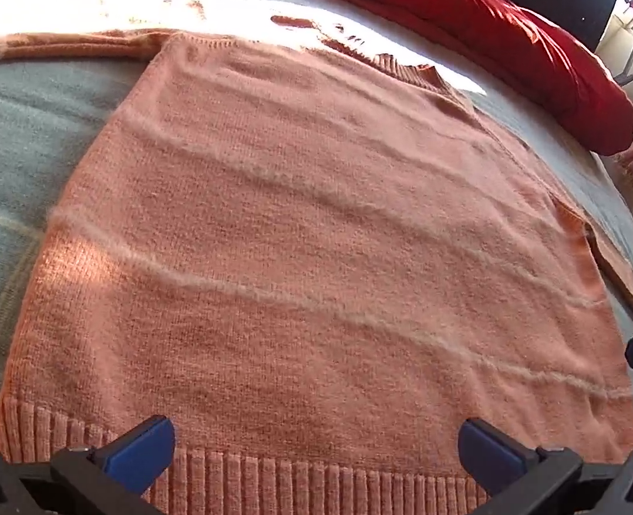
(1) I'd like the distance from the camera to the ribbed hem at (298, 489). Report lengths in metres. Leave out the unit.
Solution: 0.158
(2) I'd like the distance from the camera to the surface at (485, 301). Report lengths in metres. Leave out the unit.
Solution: 0.291
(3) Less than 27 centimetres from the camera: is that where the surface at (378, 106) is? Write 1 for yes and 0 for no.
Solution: 0
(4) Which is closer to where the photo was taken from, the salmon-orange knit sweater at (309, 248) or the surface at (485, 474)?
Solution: surface at (485, 474)
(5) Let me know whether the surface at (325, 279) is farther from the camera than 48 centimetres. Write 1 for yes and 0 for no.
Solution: 0
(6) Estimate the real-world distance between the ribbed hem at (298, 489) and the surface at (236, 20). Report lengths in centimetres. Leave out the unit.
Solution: 43.5
